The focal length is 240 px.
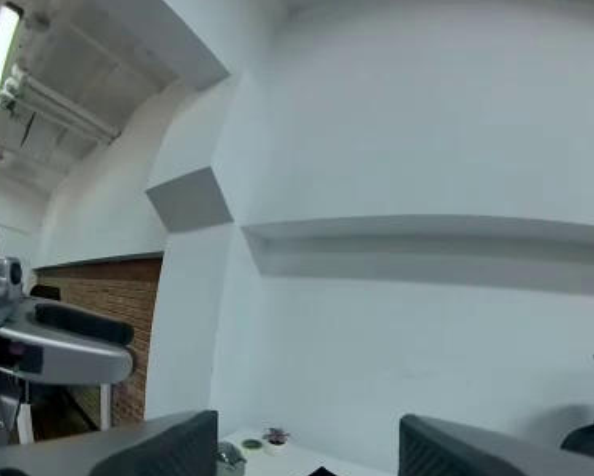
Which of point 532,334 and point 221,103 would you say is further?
point 221,103

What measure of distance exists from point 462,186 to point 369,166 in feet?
0.867

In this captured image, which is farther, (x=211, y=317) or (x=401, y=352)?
(x=211, y=317)

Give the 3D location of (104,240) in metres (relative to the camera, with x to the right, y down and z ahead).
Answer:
(-1.409, -0.049, 1.558)

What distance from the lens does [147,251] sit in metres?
1.183

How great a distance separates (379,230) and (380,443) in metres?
0.661

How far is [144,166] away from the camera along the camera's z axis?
1.584 m

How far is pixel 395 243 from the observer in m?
0.745

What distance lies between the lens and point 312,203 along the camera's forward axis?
29.42 inches

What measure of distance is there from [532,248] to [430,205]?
36.9cm

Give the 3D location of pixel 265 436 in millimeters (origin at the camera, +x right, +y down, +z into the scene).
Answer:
(-99, 554, 533)

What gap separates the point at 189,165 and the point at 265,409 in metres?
0.911

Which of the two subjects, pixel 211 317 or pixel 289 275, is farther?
pixel 289 275

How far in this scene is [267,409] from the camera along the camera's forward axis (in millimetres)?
718

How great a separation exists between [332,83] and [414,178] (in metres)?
0.575

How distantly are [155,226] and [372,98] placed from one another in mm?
1165

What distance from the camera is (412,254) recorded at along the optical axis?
70.6 cm

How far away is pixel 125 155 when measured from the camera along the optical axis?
1911 millimetres

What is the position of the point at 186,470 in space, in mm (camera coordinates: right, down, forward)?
(-40, 76, 54)

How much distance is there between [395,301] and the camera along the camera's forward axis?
679 mm

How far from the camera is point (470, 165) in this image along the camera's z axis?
57.6 centimetres
